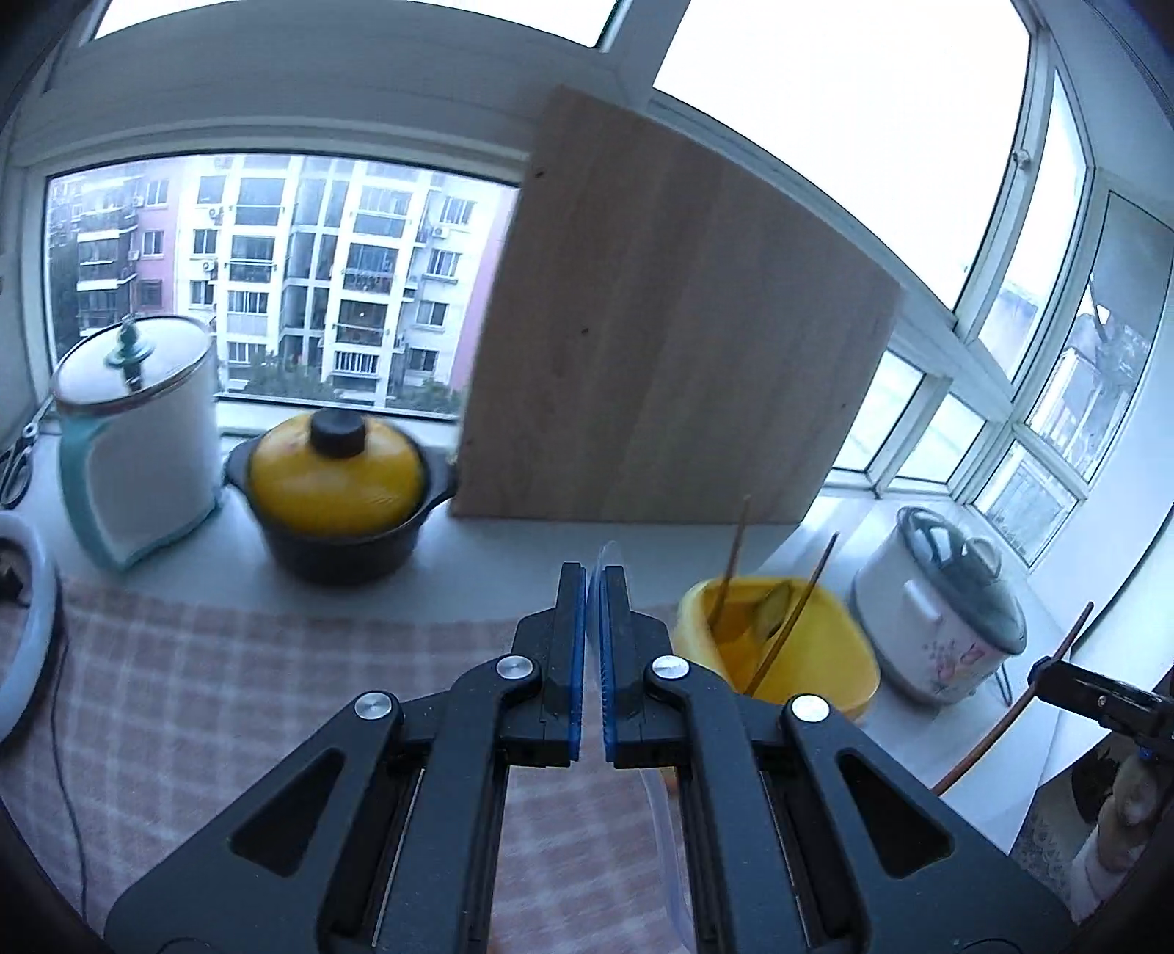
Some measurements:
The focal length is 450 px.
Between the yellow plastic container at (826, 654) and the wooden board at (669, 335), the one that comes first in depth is the yellow plastic container.
